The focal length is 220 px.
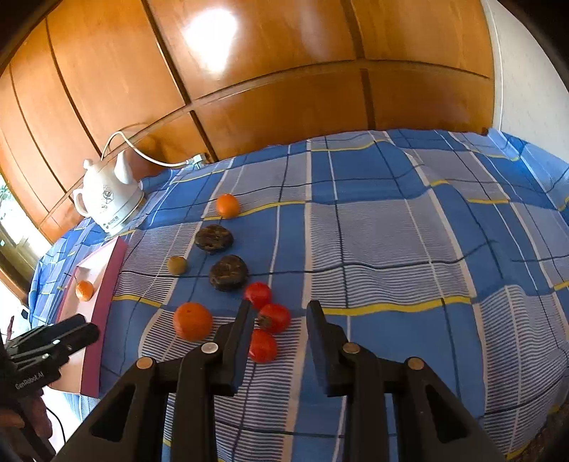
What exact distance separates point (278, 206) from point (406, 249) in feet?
0.571

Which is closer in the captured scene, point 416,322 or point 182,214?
point 416,322

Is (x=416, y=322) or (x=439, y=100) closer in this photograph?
(x=416, y=322)

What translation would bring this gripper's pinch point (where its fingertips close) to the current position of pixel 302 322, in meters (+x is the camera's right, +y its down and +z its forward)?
(0.019, 0.029, 0.055)

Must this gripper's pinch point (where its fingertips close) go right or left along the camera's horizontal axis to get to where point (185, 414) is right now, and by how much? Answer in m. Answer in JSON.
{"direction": "left", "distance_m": 0.028}

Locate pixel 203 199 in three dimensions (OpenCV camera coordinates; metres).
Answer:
(-0.141, -0.089, 0.377)

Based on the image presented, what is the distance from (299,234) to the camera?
0.254 metres

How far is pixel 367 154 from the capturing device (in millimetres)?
332

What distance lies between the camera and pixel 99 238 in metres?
0.446

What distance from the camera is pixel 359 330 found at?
0.535 ft

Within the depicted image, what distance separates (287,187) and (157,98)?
1.337ft

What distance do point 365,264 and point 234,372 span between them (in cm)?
17.0

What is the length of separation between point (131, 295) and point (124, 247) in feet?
0.456

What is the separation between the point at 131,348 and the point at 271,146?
0.460 metres

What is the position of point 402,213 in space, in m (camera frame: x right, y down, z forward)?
(0.149, -0.043, 0.235)

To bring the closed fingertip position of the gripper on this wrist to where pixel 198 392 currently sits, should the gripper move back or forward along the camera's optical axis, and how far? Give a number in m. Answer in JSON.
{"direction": "back", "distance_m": 0.075}

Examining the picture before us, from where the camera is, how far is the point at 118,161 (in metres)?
0.369

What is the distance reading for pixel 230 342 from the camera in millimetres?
83

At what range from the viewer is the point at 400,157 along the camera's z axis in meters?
0.288

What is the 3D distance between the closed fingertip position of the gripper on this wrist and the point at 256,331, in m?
0.054

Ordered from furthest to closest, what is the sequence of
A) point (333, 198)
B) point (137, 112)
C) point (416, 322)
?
point (137, 112) > point (333, 198) > point (416, 322)

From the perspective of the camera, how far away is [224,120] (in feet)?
1.408

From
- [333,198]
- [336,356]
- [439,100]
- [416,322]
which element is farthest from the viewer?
[439,100]

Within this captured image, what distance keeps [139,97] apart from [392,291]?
64.1cm

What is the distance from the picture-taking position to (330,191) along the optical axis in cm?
29.3

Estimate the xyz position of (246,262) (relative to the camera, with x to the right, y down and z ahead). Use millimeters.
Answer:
(-39, 16, 251)
